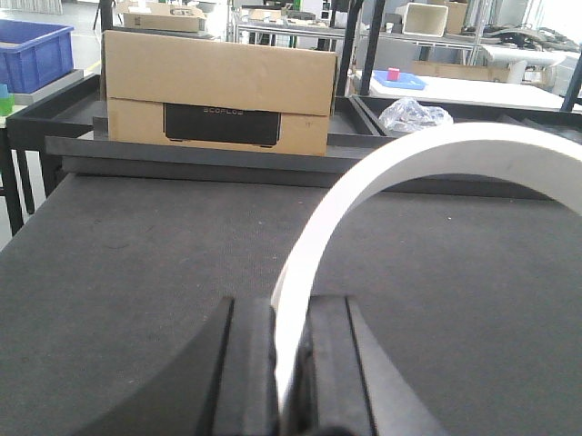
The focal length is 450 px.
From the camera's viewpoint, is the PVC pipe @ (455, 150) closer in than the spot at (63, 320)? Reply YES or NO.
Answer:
YES
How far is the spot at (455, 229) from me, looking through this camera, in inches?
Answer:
about 35.4in
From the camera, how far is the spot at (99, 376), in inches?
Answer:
about 20.2in
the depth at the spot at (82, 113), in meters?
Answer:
about 1.509m
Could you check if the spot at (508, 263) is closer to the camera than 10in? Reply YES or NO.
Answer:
NO
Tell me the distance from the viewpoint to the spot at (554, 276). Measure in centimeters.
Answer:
about 78.2cm
